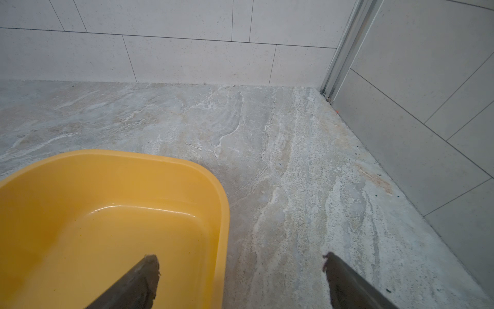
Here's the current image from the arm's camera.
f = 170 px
Q1. fingertips—the shallow mustard-yellow plastic storage box seen at (x=95, y=209) distance? Roughly is fine.
A1. The fingertips are 17 cm from the shallow mustard-yellow plastic storage box seen at (x=95, y=209).

